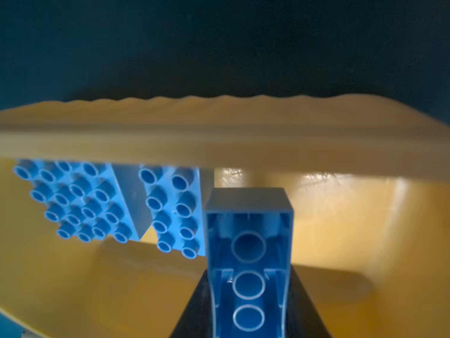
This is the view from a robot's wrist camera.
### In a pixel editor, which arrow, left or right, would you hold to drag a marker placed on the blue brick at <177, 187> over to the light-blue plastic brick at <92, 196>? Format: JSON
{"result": "left"}

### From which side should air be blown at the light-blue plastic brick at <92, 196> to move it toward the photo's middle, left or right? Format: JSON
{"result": "left"}

